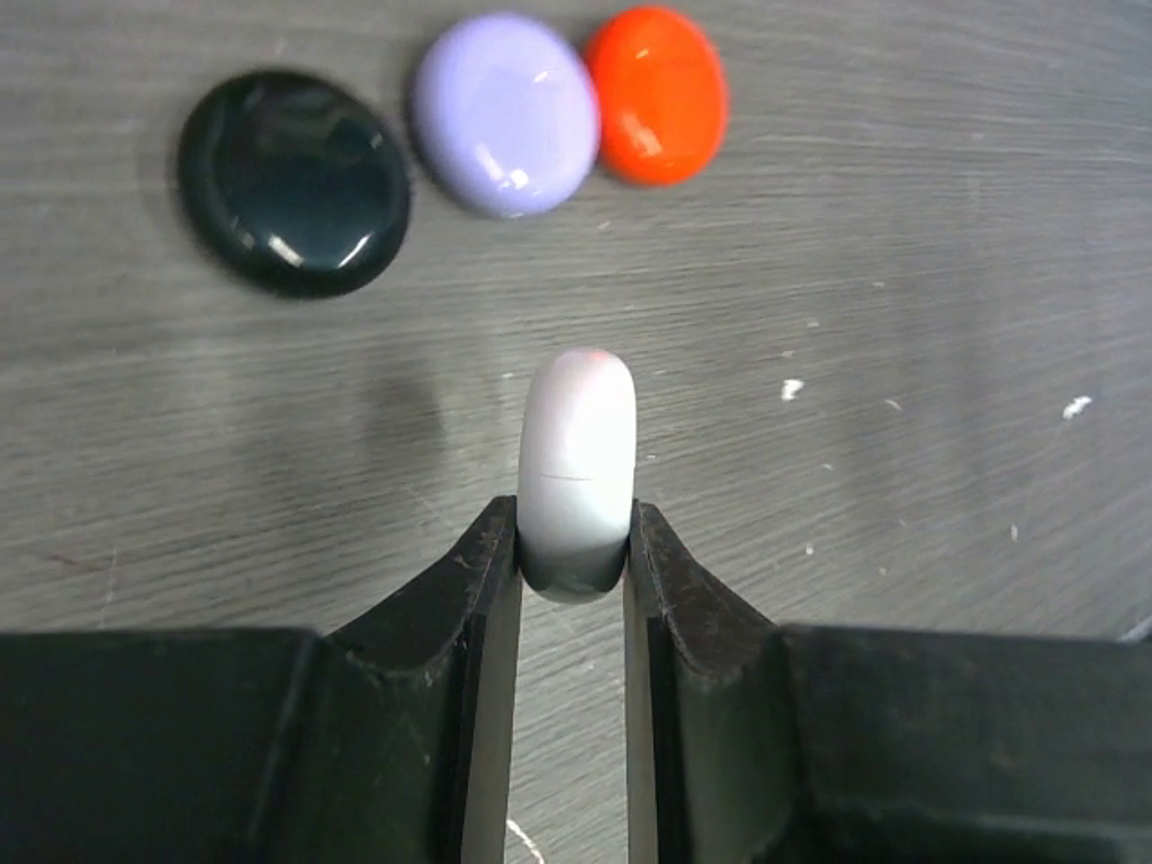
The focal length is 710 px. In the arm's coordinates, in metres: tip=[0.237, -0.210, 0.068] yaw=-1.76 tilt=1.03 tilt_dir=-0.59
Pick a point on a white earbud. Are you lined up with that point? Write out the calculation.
White earbud: at (578, 436)
Going straight down, the gripper lands at: (466, 502)
Error right in the image ≈ -0.015 m, after correcting for the viewing angle (in raw pixels, the point is right of the landing spot)
Error up in the image ≈ 0.016 m
Image right, in the arm's axes = (cos(yaw), sin(yaw)) = (cos(-1.76), sin(-1.76)) = (-0.188, -0.982)
Image up, in the arm's axes = (-sin(yaw), cos(yaw)) = (0.982, -0.188)
Move = error right × image right + error up × image up = -0.015 × (-0.188, -0.982) + 0.016 × (0.982, -0.188) = (0.019, 0.012) m
Goal = tip + move = (0.237, -0.210) + (0.019, 0.012) = (0.256, -0.198) m
Distance to move = √(0.019² + 0.012²) = 0.022 m
Lined up (within 0.02 m)? 0.022 ≥ 0.02, so no
